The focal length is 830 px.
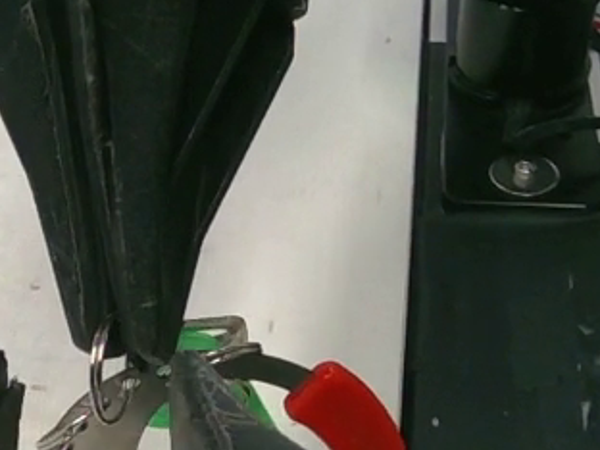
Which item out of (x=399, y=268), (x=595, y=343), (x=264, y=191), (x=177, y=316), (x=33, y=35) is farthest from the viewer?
(x=264, y=191)

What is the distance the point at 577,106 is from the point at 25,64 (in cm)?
37.5

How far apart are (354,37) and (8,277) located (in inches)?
10.32

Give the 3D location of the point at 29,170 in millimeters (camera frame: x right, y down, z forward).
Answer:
(-50, -10, 149)

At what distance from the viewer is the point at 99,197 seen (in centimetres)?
14.9

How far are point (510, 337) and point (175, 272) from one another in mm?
237

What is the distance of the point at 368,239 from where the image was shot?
0.412 metres

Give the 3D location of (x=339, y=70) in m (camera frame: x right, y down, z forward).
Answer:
(0.020, -0.090, 0.510)

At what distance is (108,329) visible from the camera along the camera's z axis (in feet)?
0.530

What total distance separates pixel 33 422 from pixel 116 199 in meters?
0.229

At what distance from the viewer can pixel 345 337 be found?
14.59 inches

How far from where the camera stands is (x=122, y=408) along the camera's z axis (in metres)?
0.167

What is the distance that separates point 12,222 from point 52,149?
30.9 centimetres

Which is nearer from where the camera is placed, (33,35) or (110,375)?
(33,35)

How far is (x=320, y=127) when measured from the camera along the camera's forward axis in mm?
474

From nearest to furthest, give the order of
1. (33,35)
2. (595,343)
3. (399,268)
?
(33,35) → (595,343) → (399,268)

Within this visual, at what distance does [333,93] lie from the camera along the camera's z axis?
496 mm

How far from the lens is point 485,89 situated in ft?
1.505

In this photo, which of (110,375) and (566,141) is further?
(566,141)

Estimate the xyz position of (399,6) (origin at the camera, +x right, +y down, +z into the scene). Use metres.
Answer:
(0.058, -0.136, 0.555)

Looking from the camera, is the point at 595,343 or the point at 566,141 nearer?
the point at 595,343

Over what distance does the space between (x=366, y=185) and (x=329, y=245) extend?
0.146 feet

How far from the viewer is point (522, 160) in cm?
43.5
